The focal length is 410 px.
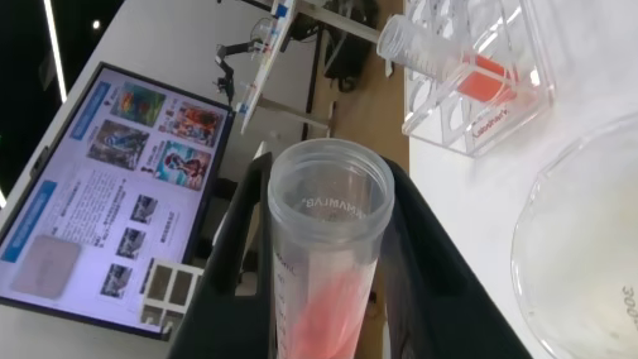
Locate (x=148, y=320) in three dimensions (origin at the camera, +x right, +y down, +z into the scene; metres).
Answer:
(-0.777, 0.642, 1.790)

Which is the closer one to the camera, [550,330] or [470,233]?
[550,330]

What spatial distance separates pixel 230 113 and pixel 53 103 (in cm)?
287.7

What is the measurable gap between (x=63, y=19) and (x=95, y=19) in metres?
0.363

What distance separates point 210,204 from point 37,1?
3.295 metres

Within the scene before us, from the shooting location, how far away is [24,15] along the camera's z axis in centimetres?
417.4

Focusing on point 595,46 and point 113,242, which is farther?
point 113,242

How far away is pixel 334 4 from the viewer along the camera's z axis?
3.406 m

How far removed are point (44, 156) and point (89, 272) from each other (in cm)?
89.4

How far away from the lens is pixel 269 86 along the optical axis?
14.053 feet

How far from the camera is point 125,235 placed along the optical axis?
2.655 m

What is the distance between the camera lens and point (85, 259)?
2490 mm

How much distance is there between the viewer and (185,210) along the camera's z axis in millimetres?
2898

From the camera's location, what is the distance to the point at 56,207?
2.559 meters

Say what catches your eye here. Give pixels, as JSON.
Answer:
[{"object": "held tube", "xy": [325, 263]}]

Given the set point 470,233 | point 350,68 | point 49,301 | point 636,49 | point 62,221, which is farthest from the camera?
point 350,68

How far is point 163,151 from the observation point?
3.042 metres

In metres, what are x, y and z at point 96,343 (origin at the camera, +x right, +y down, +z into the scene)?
(-1.480, 1.090, 2.582)
